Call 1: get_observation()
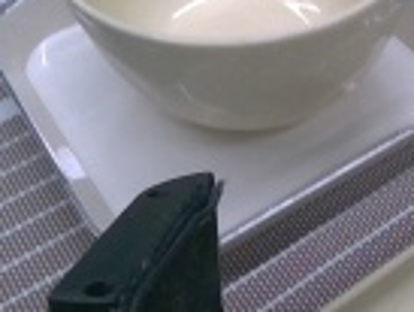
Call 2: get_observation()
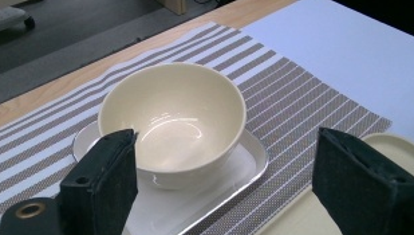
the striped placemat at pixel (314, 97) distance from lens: 34.5 cm
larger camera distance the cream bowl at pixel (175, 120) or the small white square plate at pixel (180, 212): the cream bowl
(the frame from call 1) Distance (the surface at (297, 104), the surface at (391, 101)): 5.1 cm
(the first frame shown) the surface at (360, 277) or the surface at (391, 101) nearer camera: the surface at (360, 277)
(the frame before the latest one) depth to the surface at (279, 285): 20.7 cm
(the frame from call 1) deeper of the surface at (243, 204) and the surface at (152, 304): the surface at (243, 204)
